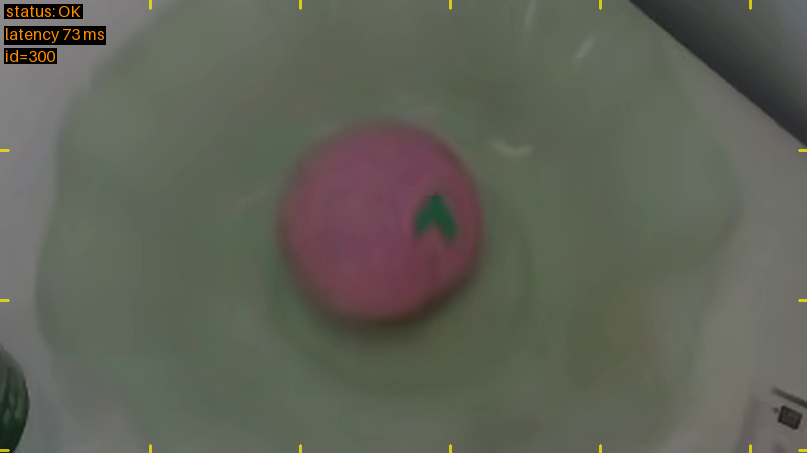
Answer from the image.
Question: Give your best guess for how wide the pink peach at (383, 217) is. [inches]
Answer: 2.5 in

